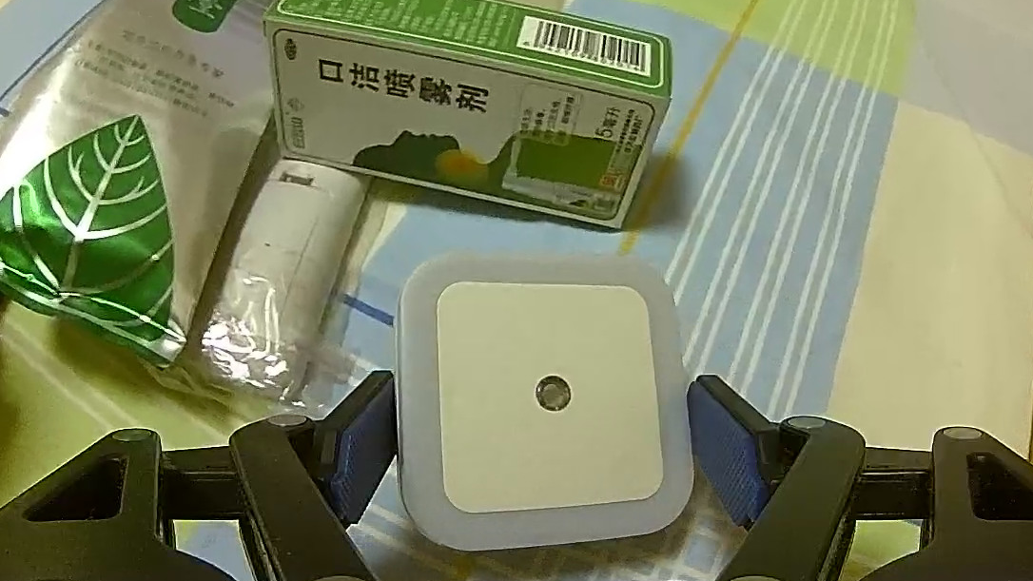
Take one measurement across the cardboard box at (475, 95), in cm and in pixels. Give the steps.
True span ≈ 11.1 cm
Edges: (272, 50), (655, 135)
Apparent span = √((655 − 272)² + (135 − 50)²) = 392 px
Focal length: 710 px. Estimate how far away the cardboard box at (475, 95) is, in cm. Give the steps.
Depth = focal length × true span ÷ apparent span = 710 × 11.1 ÷ 392 = 20.1 cm
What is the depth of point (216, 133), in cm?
19.8
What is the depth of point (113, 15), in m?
0.19
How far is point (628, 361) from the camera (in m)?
0.14
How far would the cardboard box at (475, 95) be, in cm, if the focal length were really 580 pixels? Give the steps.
Depth = focal length × true span ÷ apparent span = 580 × 11.1 ÷ 392 = 16.4 cm
